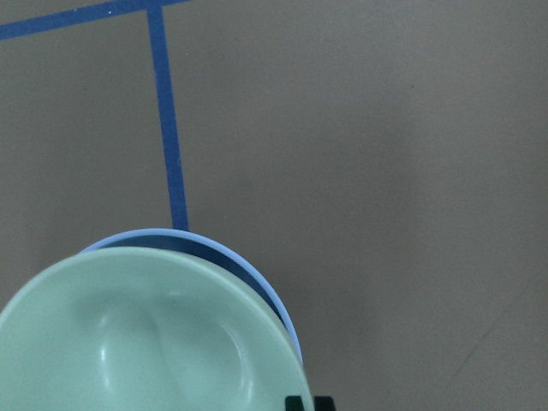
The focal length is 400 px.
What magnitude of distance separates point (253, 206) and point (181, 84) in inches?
3.47

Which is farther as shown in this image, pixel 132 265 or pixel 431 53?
pixel 431 53

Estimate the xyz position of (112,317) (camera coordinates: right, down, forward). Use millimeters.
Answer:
(-78, 55, 191)

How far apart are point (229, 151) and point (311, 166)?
0.165ft

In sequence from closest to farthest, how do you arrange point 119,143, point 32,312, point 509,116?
point 32,312, point 509,116, point 119,143

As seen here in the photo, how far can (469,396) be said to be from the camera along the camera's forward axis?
22.0 centimetres

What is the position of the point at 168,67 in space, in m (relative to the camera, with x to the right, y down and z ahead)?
(-0.066, -0.085, 0.244)

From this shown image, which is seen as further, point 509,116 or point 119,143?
point 119,143

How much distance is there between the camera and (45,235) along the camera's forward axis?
25.1 cm

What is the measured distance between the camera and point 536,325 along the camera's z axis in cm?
21.7

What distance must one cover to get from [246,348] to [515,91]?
7.98 inches

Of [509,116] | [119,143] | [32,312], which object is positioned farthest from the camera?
[119,143]

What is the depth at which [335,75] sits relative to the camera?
23.3 cm

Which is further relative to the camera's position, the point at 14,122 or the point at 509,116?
the point at 14,122

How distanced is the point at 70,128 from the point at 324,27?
0.17 metres

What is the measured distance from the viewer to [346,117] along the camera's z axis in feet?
0.76

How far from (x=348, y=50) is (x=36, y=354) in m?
0.23

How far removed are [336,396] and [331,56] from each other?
0.649 ft

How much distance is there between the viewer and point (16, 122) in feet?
0.84

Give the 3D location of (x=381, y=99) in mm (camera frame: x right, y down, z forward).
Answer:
(62, -61, 229)

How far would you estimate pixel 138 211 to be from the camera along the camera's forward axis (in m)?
0.24

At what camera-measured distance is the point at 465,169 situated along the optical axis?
223mm

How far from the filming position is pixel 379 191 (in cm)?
22.8
